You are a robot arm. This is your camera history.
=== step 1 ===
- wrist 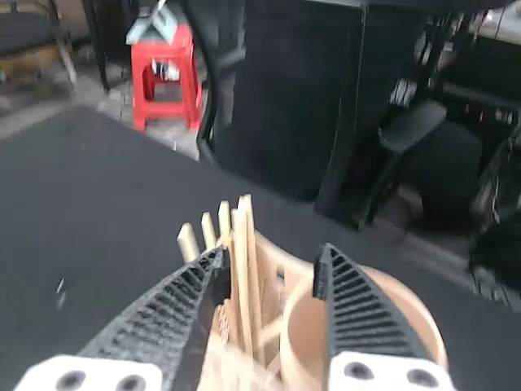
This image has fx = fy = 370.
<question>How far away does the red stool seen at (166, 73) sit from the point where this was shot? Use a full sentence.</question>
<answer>Seen from the camera, the red stool seen at (166, 73) lies at a depth of 137.5 cm.</answer>
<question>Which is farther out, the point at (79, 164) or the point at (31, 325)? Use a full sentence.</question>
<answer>Of the point at (79, 164) and the point at (31, 325), the one sitting further away is the point at (79, 164).</answer>
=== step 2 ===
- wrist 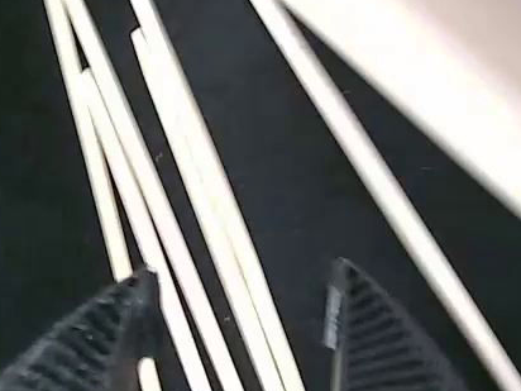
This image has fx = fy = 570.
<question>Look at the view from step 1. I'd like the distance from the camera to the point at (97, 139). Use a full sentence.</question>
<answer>The point at (97, 139) sits 54.3 cm from the camera.</answer>
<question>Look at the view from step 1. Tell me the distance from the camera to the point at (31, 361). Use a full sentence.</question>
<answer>Looking through the camera, the point at (31, 361) is about 32.9 cm away.</answer>
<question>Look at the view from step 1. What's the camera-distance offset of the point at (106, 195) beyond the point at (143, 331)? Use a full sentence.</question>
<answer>The distance from the camera to the point at (106, 195) minus the distance to the point at (143, 331) comes out to 38.1 cm.</answer>
